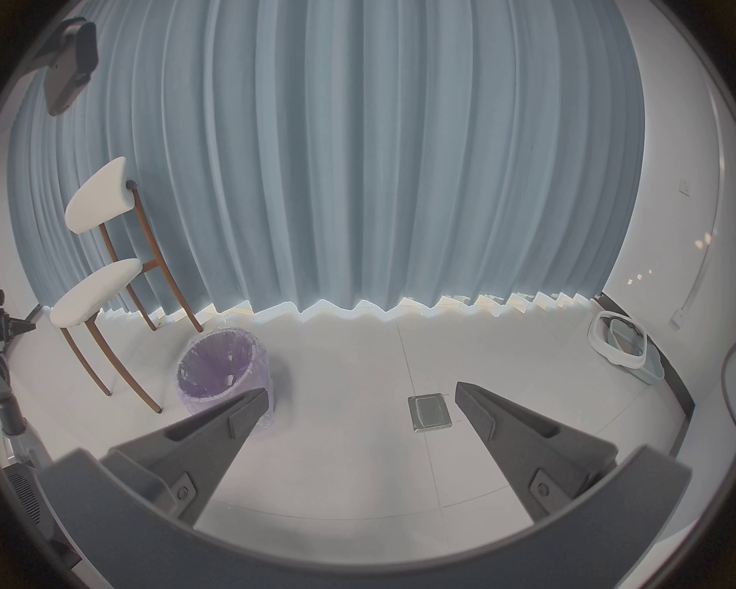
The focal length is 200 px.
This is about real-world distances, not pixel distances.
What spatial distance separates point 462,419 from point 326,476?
0.419m

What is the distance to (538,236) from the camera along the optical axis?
0.708 metres

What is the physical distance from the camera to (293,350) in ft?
2.478

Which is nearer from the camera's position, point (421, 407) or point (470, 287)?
point (421, 407)

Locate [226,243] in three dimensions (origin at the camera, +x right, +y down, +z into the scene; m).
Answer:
(-0.615, -0.222, 0.767)

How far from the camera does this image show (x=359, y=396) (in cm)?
61.0

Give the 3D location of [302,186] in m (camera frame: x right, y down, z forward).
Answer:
(-0.231, -0.380, 0.651)

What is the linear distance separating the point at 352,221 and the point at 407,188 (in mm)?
216

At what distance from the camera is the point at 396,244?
2.378 feet

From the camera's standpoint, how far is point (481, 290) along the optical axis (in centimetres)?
88.0

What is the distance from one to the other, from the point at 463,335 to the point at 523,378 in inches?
11.61

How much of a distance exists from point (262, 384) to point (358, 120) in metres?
0.793

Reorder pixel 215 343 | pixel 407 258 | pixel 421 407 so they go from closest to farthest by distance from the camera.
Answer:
pixel 215 343 < pixel 421 407 < pixel 407 258

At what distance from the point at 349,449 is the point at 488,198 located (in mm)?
924

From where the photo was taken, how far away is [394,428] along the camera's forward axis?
1.718ft

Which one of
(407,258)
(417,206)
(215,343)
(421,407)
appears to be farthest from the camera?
(407,258)

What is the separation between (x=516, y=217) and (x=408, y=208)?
0.442 metres

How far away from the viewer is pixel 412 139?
0.534 metres

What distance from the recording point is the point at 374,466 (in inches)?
17.21

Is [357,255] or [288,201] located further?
[357,255]

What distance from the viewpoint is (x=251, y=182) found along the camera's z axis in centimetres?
61.8

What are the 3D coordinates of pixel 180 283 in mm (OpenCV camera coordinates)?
(-871, -51, 741)

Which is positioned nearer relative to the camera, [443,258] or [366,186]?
[366,186]
